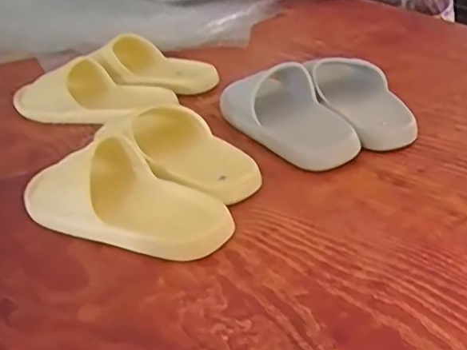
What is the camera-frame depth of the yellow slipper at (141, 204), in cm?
57.6
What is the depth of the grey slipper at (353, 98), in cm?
73.7
